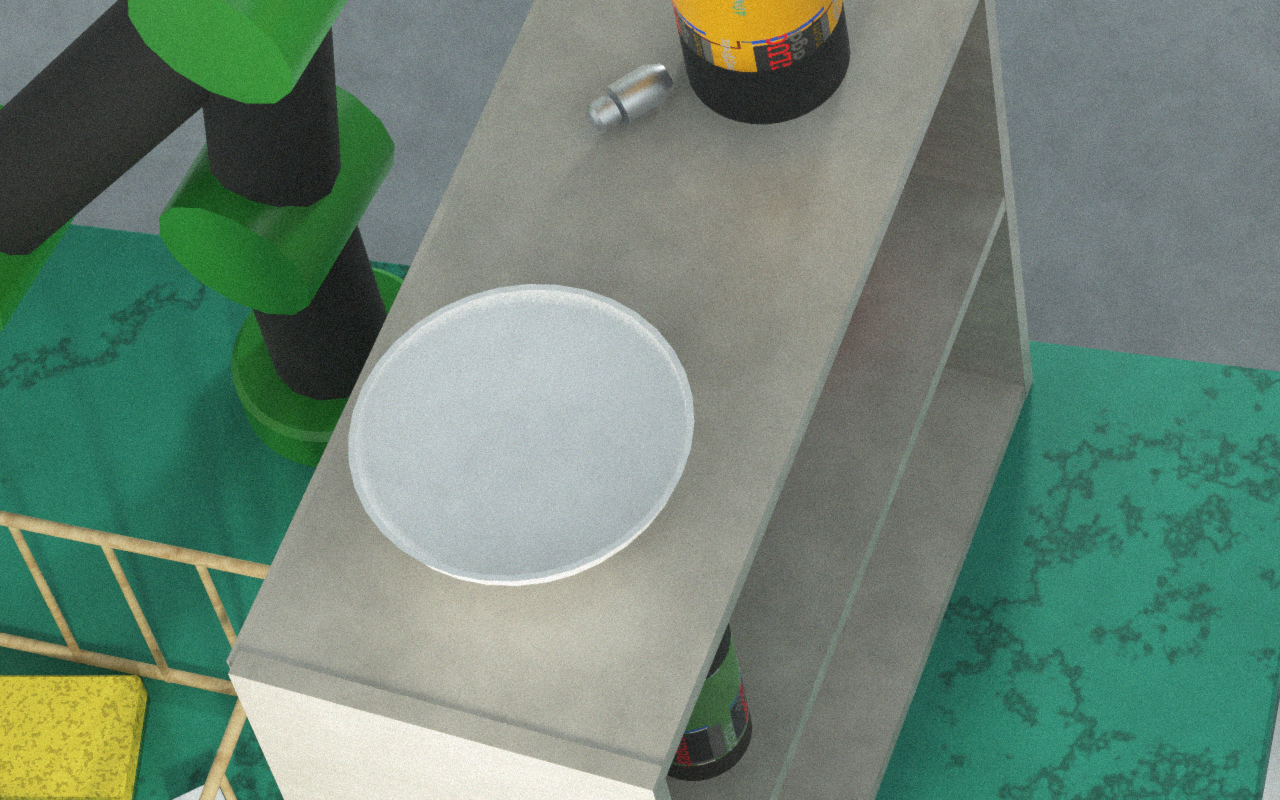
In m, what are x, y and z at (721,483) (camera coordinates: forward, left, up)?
(1.827, -0.035, -0.036)

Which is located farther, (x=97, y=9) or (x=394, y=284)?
(x=97, y=9)

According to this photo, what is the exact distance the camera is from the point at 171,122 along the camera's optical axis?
6.817 feet

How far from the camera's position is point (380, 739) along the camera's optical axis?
71.20 inches

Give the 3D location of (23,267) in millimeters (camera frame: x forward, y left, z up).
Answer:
(2239, 326, 70)

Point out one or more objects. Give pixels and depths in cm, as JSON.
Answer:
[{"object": "bowl", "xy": [521, 434], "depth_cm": 184.9}]

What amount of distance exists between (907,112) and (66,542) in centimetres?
60.7

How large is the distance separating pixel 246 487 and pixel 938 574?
0.38 metres

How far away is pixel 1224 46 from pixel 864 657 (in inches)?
49.93

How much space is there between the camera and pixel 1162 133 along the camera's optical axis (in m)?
3.29

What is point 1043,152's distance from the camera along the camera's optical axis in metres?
3.29

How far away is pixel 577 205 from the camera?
1.92m

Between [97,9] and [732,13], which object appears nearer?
[732,13]

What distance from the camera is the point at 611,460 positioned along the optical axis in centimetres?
183.5

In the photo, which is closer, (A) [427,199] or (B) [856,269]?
(B) [856,269]

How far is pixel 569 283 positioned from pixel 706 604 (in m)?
0.18

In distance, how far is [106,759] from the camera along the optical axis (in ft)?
7.18

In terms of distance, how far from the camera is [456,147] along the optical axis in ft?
11.06
